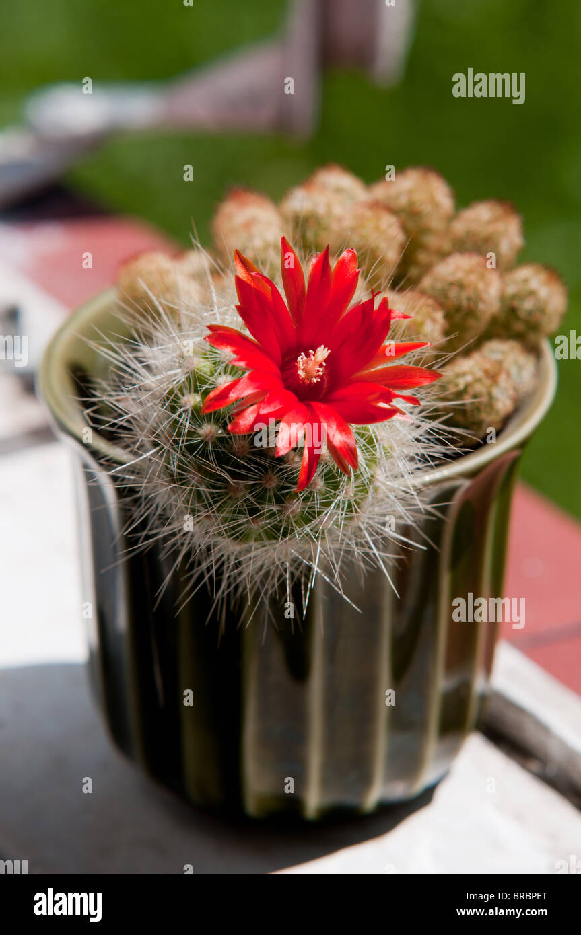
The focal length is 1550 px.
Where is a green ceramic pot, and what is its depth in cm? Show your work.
Position in the image: (280, 673)
Opposite edges: (85, 587), (485, 685)
Apparent span = √((485 - 85)² + (685 - 587)²) = 412 px
Real span ≈ 8.2 cm
Distance from the camera = focal length · real span / apparent span = 1550 · 8.2 / 412 = 30.8 cm
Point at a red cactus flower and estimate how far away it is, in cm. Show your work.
Position in the image: (312, 359)
Opposite edges: (237, 251), (355, 467)
Apparent span = √((355 - 237)² + (467 - 251)²) = 246 px
Real span ≈ 4.3 cm
Distance from the camera = focal length · real span / apparent span = 1550 · 4.3 / 246 = 27.1 cm
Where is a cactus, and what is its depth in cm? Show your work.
Position in the image: (293, 483)
Opposite edges: (132, 513), (514, 214)
Apparent span = √((514 - 132)² + (513 - 214)²) = 485 px
Real span ≈ 9.2 cm
Distance from the camera = focal length · real span / apparent span = 1550 · 9.2 / 485 = 29.4 cm
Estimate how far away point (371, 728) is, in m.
0.311
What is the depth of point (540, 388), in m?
0.311
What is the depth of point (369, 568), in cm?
29.3
